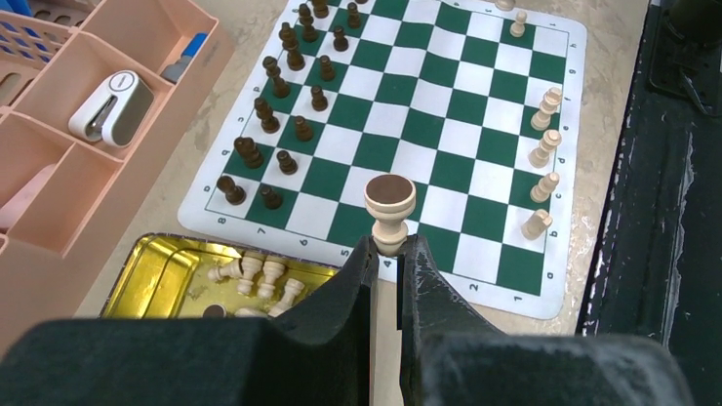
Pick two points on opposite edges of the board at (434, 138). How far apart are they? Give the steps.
Actual size ≈ 33.4 cm
Edge pixels: (241, 90), (573, 174)
Size in pixels = sqrt((573 - 241)^2 + (174 - 90)^2) = 342 px
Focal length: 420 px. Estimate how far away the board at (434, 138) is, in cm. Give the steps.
Depth = focal length * actual size / size in pixels = 420 * 33.4 / 342 = 41.0 cm
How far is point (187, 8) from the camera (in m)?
0.399
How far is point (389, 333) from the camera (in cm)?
32.9
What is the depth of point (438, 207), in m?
0.373
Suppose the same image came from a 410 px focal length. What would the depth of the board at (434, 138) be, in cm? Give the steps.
Depth = focal length * actual size / size in pixels = 410 * 33.4 / 342 = 40.0 cm
